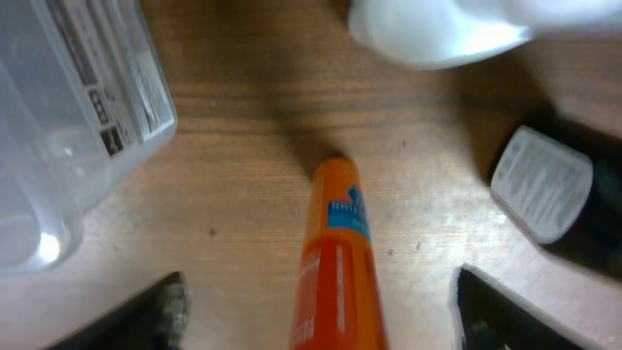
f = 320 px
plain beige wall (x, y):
Not in frame
